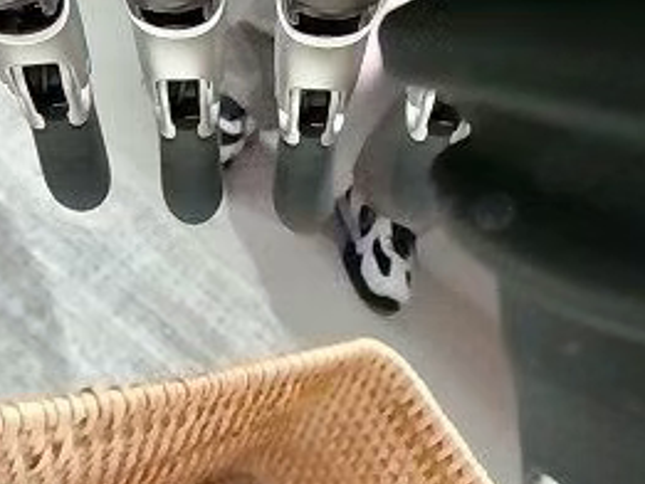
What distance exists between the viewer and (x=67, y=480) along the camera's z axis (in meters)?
0.27

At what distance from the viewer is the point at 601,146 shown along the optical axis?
5.8 cm

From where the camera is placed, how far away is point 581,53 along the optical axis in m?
0.06

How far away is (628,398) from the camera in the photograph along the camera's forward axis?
6.4 centimetres

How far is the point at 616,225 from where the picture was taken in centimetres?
5.9

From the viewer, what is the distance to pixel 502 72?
0.06 m

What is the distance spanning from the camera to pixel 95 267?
0.66m

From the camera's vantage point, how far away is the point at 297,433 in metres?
0.37

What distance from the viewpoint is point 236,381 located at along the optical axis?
302mm
